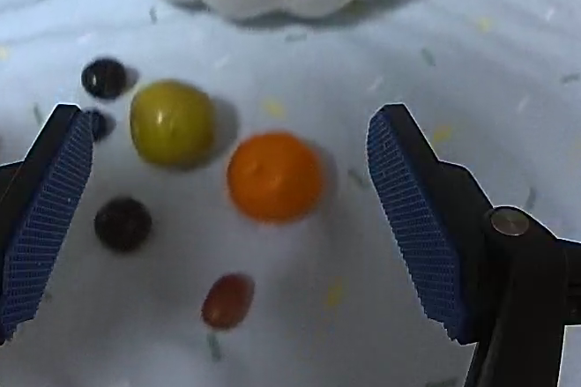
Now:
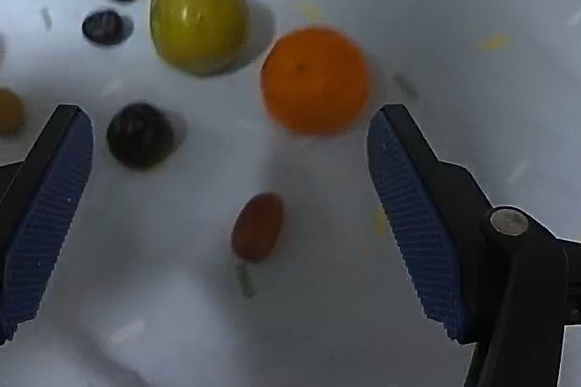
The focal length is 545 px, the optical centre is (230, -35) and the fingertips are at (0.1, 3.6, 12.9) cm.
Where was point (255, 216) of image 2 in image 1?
[224, 293]
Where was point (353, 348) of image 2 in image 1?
out of view
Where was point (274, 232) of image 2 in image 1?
[242, 305]
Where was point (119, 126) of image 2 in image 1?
[105, 216]
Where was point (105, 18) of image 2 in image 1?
[90, 118]
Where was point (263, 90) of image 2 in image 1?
[229, 185]
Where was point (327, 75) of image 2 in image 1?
[284, 174]
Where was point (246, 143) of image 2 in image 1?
[215, 229]
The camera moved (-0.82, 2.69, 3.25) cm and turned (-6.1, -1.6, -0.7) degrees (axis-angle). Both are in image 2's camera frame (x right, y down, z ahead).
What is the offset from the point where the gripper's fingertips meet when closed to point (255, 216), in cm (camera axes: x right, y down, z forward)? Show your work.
In image 1: (224, 293)
Lens distortion: too large to triangulate
Estimated depth ≈ 19.1 cm
Right of the camera ≈ 1.0 cm
Down from the camera ≈ 9.5 cm
Offset = (right, down, depth) − fingertips = (1.0, 9.5, 19.1) − (0.1, 3.6, 12.9) = (0.9, 5.9, 6.2) cm
Between the fingers? no
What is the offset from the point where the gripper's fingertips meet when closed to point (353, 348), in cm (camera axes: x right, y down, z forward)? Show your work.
In image 1: out of view, so can't triangulate
Estimated depth ≈ 15.4 cm
Right of the camera ≈ 4.3 cm
Down from the camera ≈ 13.6 cm
Offset = (right, down, depth) − fingertips = (4.3, 13.6, 15.4) − (0.1, 3.6, 12.9) = (4.2, 10.0, 2.5) cm
Between the fingers? no
